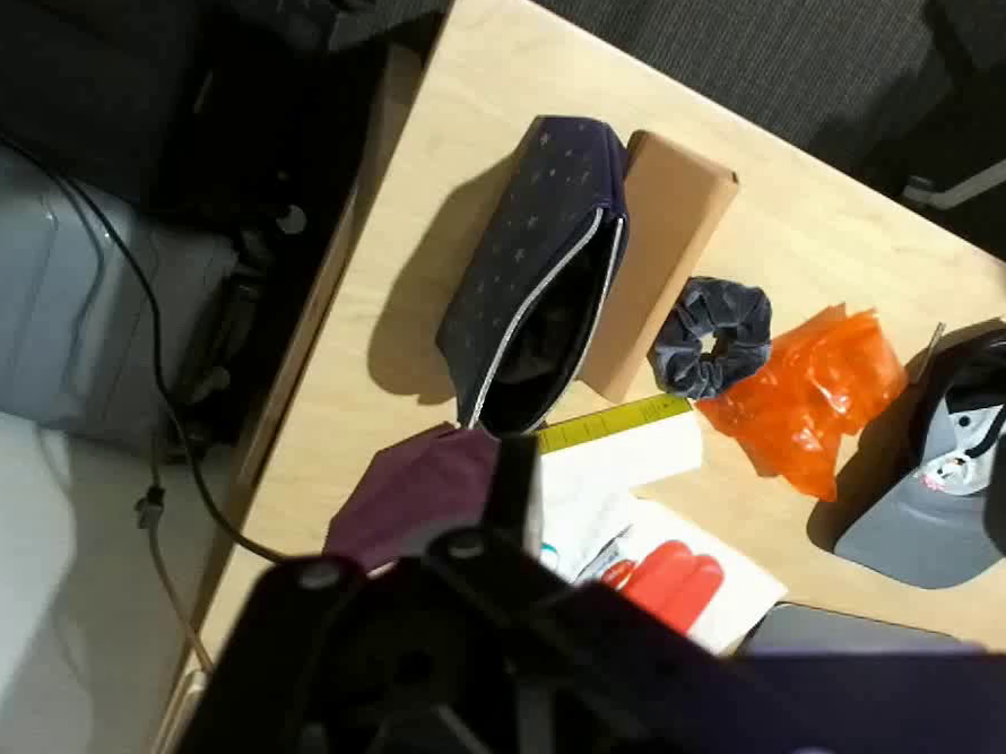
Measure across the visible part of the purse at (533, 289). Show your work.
True size ≈ 19.0 cm
Edge pixels: (473, 428), (607, 123)
Apparent size = √((607 - 473)² + (428 - 123)²) = 333 px
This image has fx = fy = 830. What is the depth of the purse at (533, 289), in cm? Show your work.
Depth = focal length · true size / apparent size = 830 · 19.0 / 333 = 47.4 cm
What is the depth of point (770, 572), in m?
0.75
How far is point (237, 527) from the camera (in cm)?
62.1
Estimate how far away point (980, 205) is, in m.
1.45
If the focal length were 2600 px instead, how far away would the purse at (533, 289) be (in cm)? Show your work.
Depth = focal length · true size / apparent size = 2600 · 19.0 / 333 = 148.3 cm
